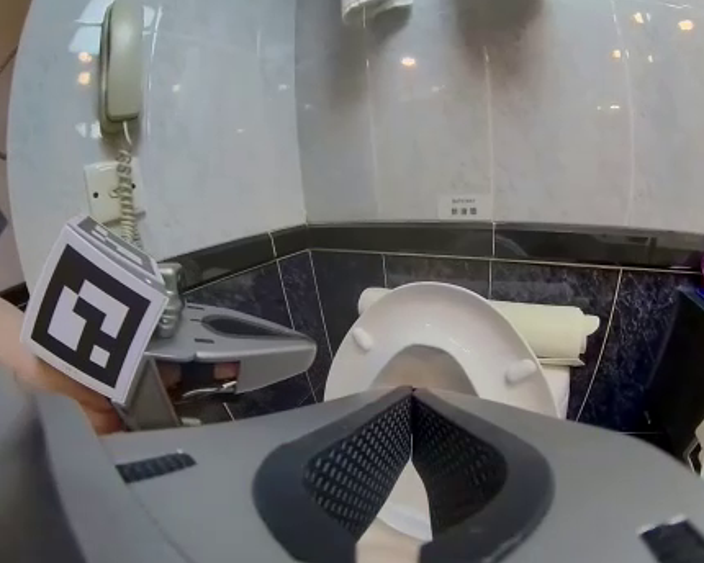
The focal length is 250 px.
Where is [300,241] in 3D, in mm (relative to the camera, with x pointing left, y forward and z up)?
(134, 640, 101)

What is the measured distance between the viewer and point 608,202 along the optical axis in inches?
9.40

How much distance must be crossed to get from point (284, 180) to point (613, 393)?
2.901 ft

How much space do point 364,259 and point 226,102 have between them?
44.8 centimetres

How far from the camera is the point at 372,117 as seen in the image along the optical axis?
439 millimetres

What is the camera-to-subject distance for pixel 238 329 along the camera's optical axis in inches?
8.29

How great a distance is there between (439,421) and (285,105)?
68.4 centimetres

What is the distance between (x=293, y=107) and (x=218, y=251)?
0.39m

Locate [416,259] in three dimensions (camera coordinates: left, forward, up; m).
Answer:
(-0.130, 0.490, 0.045)

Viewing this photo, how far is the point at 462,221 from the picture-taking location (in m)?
0.40

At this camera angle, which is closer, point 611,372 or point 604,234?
point 604,234

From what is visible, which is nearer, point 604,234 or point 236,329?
point 236,329

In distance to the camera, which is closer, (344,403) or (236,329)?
(344,403)

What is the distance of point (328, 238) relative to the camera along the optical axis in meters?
0.62

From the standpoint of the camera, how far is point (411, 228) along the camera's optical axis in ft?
1.54

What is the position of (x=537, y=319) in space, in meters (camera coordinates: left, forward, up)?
(-0.286, 0.315, -0.066)

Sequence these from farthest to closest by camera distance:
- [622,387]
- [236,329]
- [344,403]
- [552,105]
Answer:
[622,387] > [552,105] > [236,329] > [344,403]

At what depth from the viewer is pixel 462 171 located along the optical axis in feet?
1.22

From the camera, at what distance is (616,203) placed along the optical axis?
0.23 m

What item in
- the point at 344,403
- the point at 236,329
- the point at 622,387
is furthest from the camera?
the point at 622,387

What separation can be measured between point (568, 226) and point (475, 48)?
346mm

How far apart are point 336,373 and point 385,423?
0.30m

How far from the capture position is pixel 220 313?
0.704 ft
